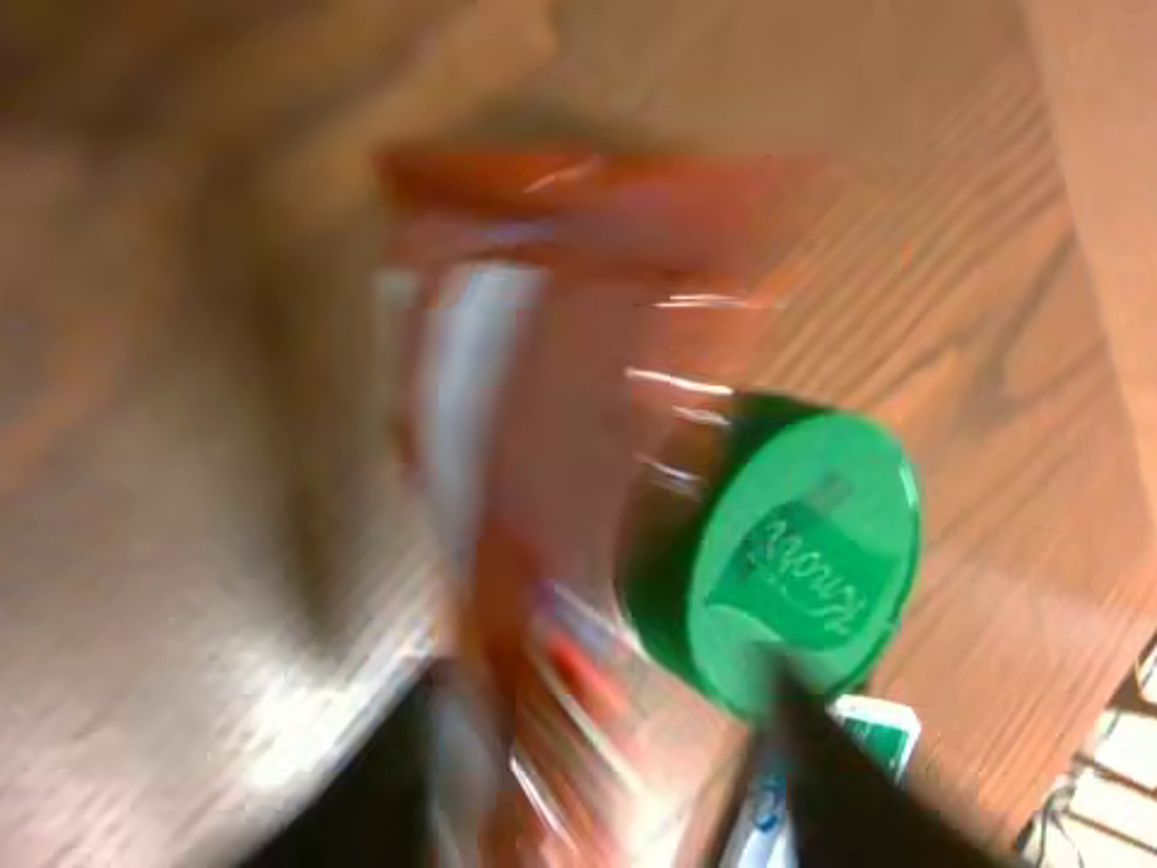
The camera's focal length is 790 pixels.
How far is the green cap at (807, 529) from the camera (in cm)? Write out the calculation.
Actual span ~ 6.4 cm
Opposite edges: (700, 691), (878, 424)
Apparent span = sqrt((878 - 700)**2 + (691 - 424)**2) = 321 px
Depth = focal length * actual span / apparent span = 790 * 6.4 / 321 = 15.8 cm
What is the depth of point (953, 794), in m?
0.362
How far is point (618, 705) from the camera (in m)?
0.250
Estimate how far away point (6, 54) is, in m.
0.147
